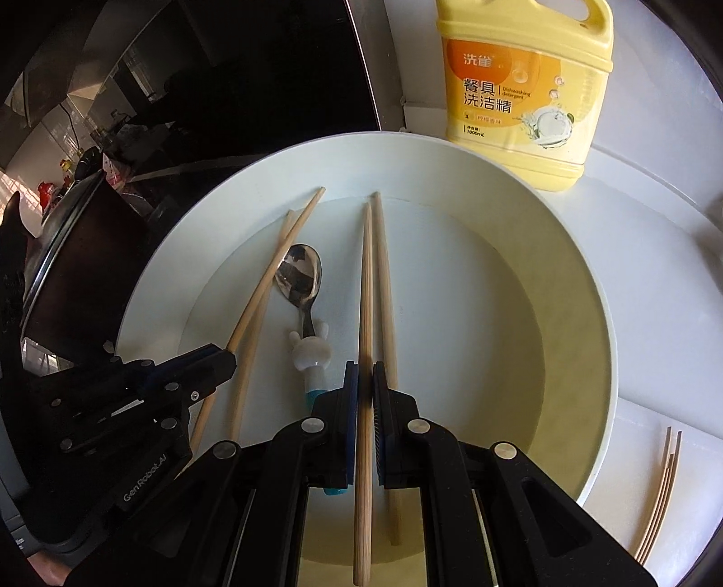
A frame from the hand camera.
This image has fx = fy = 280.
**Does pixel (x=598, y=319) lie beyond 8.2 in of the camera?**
No.

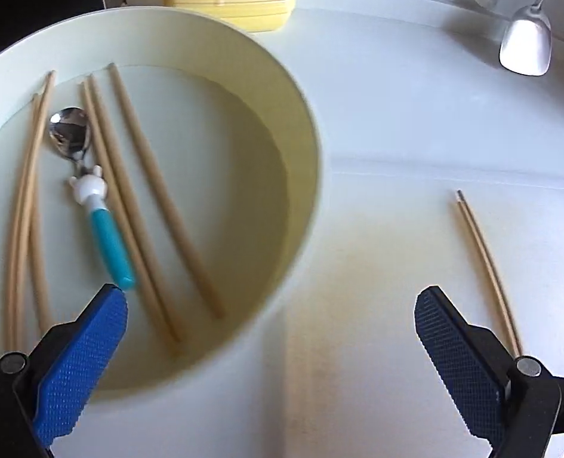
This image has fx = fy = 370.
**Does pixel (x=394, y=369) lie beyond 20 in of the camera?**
No.

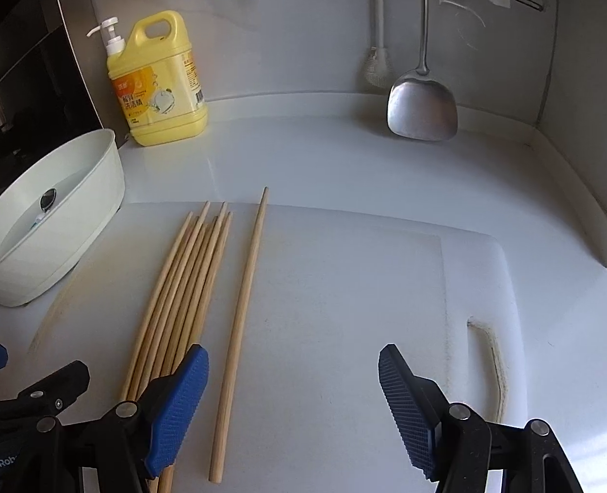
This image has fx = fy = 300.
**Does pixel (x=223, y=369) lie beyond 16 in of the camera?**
No.

